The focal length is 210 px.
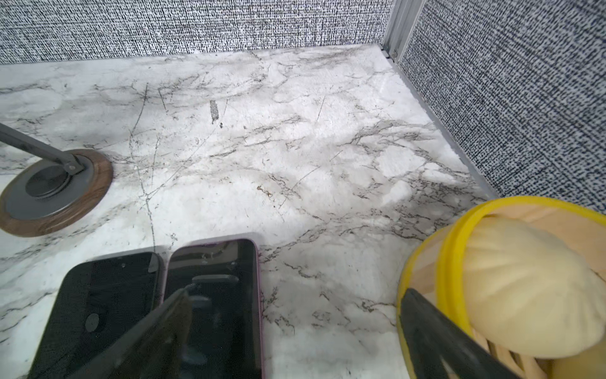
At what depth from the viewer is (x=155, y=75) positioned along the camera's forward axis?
1.118 ft

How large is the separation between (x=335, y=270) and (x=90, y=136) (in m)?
0.33

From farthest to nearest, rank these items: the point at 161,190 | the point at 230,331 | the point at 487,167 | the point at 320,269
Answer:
the point at 487,167, the point at 161,190, the point at 320,269, the point at 230,331

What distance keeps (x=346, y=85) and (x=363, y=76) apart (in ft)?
0.12

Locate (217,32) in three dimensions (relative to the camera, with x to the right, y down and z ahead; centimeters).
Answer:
(-12.9, -23.6, 35.4)

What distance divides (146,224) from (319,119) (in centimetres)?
22.7

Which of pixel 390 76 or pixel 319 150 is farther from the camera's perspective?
pixel 390 76

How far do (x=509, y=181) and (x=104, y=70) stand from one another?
0.61 m

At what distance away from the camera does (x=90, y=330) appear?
150mm

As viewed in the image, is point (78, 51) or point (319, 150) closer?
point (319, 150)

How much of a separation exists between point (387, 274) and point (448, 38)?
1.218 ft

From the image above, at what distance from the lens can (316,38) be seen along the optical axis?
0.38 meters

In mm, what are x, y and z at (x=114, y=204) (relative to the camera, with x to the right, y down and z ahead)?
(-180, 19, 211)

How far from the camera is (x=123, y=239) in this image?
193mm

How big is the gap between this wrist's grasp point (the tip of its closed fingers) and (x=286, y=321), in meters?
0.08

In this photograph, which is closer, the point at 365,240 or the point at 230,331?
the point at 230,331

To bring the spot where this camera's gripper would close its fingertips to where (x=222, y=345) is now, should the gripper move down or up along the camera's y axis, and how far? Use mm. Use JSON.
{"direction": "down", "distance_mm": 52}

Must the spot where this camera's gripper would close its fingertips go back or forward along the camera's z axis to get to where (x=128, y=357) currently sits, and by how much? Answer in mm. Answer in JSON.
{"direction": "back", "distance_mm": 35}

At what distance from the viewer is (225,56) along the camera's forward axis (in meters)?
0.37

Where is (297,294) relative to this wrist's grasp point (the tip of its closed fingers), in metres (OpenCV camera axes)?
(0.002, 0.032, 0.075)

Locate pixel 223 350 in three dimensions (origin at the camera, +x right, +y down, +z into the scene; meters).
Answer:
(-0.049, 0.105, 0.144)

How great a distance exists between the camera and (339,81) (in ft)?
1.11

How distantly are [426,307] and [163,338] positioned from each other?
9.7 cm

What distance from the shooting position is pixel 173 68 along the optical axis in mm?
351

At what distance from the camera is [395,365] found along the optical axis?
0.15 meters

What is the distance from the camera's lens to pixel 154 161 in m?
0.24

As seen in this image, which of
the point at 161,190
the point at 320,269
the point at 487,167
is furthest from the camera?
the point at 487,167
